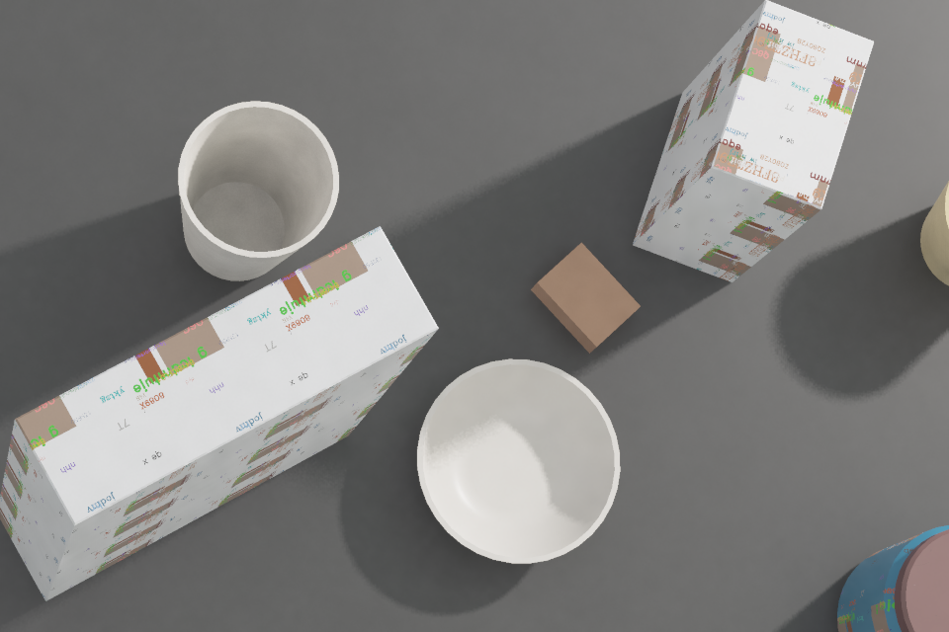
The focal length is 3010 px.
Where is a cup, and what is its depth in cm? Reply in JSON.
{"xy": [254, 188], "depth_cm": 163.3}
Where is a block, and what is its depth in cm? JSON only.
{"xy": [585, 297], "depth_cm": 164.0}
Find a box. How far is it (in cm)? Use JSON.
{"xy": [753, 142], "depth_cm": 151.0}
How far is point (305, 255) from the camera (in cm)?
163.5
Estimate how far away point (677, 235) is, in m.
1.63
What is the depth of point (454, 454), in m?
1.62
